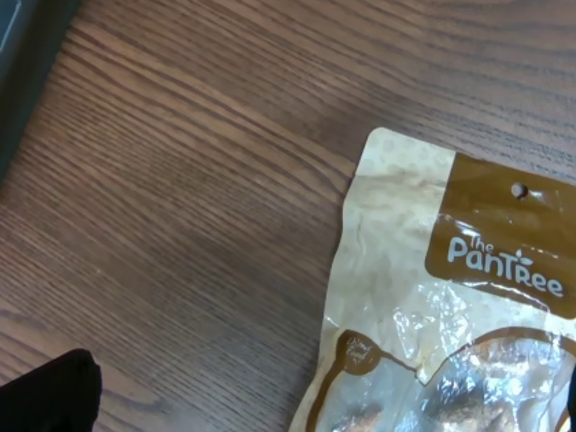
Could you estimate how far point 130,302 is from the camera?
~25.0 cm
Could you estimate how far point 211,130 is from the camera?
~23.9 cm
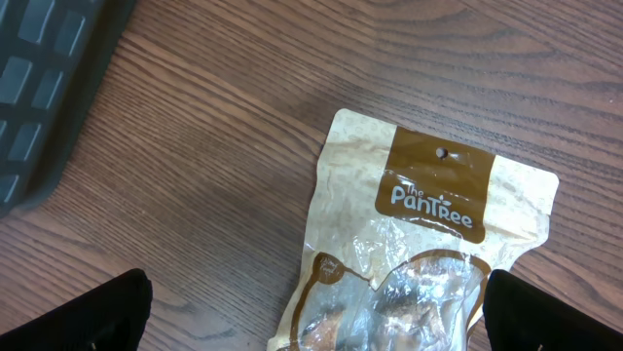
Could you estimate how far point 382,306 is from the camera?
~20.5 cm
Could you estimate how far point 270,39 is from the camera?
~23.1 cm
